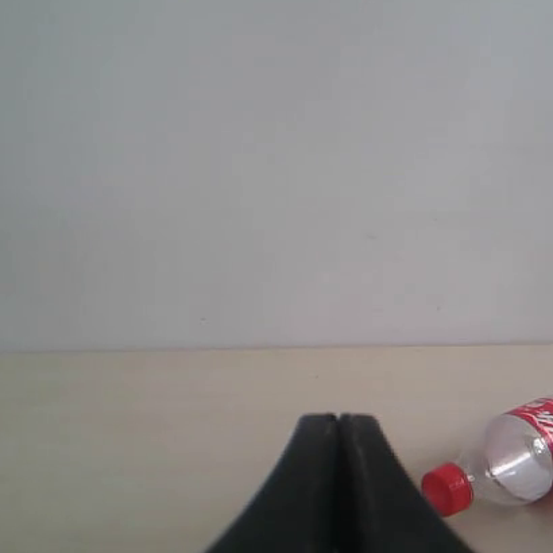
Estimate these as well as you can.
Under 20 centimeters from my fingertips to the white bottle @ <542, 444>?
Answer:
No
